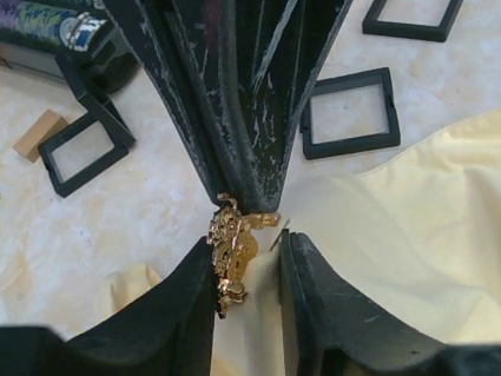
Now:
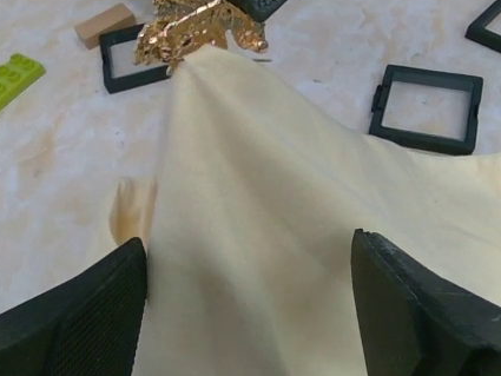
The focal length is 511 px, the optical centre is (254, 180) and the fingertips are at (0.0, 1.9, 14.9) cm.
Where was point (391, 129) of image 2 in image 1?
[324, 143]
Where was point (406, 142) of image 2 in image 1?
[339, 150]
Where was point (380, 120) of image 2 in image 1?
[310, 139]
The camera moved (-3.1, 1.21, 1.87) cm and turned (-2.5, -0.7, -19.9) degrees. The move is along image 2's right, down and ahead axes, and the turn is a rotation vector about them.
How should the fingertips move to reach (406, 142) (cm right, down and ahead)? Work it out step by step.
Match in image 1: (339, 150)
Lens distortion: small
With the camera's turn undone = (339, 150) rotated by (2.5, 0.7, 19.9) degrees = (355, 160)
Parallax in x = 355 - 406 = -51 px
Pixels from centre = 355 - 254 = 101 px
Depth = (focal length * move right - pixels from centre * move ahead) / parallax = (511 * (-3.1) - 101 * 1.87) / (-51) = (-1584.1 - 188.87) / (-51) = -1772.97 / (-51) = 34.8 cm
Right of the camera = (x - centre x) * depth / focal length = (406 - 254) * 34.8 / 511 = 10.4 cm
Down from the camera = (y - centre y) * depth / focal length = (142 - 180) * 34.8 / 511 = -2.6 cm
Offset = (right, down, depth) - fingertips = (10.4, -2.6, 34.8) - (0.0, 1.9, 14.9) = (10.4, -4.5, 19.9) cm
Between the fingers? no
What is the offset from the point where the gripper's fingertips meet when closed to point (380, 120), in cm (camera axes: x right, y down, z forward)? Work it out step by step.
Match in image 1: (310, 139)
Lens distortion: small
With the camera's turn undone = (310, 139) rotated by (2.5, 0.7, 19.9) degrees = (331, 140)
Parallax in x = 331 - 380 = -49 px
Pixels from centre = 331 - 254 = 77 px
Depth = (focal length * move right - pixels from centre * move ahead) / parallax = (511 * (-3.1) - 77 * 1.87) / (-49) = (-1584.1 - 143.99) / (-49) = -1728.09 / (-49) = 35.3 cm
Right of the camera = (x - centre x) * depth / focal length = (380 - 254) * 35.3 / 511 = 8.7 cm
Down from the camera = (y - centre y) * depth / focal length = (120 - 180) * 35.3 / 511 = -4.1 cm
Offset = (right, down, depth) - fingertips = (8.7, -4.1, 35.3) - (0.0, 1.9, 14.9) = (8.7, -6.0, 20.4) cm
Between the fingers? no
